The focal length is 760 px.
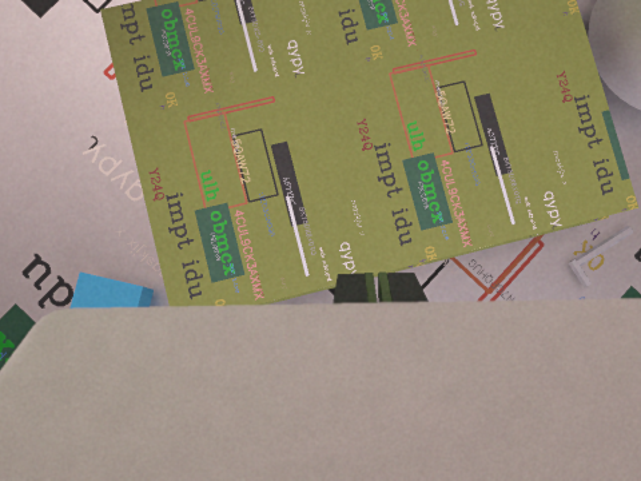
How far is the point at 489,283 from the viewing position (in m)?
0.409

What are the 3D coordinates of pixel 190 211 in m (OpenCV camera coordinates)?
(-0.064, -0.014, 0.369)

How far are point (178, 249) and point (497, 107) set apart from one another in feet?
0.574

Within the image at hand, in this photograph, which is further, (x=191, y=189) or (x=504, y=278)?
(x=504, y=278)

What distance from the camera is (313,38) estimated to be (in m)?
0.382

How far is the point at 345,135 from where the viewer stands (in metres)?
0.377

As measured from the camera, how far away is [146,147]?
1.220ft

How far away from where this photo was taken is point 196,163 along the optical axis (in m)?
0.372

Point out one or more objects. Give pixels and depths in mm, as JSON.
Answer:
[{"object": "hex key", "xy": [594, 253], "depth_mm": 409}, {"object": "book", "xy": [357, 135], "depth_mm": 378}]

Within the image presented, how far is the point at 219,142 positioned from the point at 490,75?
141mm

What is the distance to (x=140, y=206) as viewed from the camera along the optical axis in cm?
40.4

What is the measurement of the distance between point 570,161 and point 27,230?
0.933 ft

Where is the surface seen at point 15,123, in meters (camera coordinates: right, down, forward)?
(-0.164, -0.063, 0.406)

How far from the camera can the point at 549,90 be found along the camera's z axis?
1.264 ft

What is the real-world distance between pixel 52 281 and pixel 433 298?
202 mm

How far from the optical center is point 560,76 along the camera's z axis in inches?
15.21

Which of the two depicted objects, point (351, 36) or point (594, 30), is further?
point (594, 30)
